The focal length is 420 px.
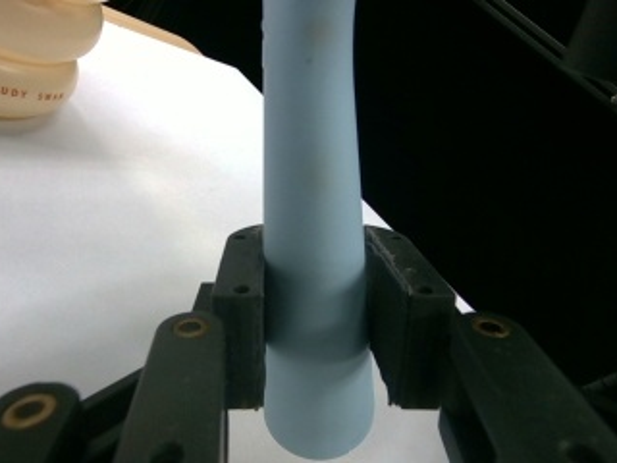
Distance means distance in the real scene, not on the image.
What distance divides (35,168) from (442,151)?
0.74m

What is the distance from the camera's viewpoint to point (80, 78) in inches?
10.75

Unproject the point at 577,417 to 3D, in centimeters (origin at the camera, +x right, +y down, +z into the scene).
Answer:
(3.3, 2.3, 5.4)

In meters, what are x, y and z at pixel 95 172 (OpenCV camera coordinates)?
(-0.114, -0.032, 0.216)

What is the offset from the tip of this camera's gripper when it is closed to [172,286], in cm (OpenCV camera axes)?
(-6.8, 2.0, 8.4)

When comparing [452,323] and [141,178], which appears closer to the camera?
[452,323]

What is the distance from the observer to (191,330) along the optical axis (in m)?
0.07

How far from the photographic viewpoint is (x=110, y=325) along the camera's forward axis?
0.16m

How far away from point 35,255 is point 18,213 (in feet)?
0.07

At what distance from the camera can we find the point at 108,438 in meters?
0.06

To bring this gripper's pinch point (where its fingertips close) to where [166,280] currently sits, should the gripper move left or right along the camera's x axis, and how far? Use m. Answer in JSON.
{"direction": "left", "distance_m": 0.070}

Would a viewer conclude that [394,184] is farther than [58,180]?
Yes

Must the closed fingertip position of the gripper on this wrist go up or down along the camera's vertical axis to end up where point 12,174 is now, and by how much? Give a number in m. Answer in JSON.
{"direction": "up", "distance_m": 0.032}

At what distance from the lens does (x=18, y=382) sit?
0.399ft

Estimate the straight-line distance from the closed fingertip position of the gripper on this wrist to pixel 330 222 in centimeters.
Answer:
2.5

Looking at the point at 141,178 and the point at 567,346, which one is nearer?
the point at 141,178

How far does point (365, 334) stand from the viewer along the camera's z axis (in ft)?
0.31

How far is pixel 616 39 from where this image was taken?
88mm

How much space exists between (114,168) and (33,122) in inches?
1.81

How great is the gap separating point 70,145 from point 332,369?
19.9 centimetres

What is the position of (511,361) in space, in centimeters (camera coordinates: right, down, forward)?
(3.0, 1.9, 6.4)

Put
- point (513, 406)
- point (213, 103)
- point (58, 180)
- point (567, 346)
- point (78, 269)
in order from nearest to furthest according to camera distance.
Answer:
point (513, 406), point (78, 269), point (58, 180), point (213, 103), point (567, 346)

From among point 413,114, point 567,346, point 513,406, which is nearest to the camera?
point 513,406

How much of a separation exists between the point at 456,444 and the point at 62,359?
127mm

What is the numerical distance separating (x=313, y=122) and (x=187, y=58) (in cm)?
42.5

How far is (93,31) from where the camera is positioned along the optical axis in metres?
0.19

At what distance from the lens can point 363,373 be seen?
9.6 cm
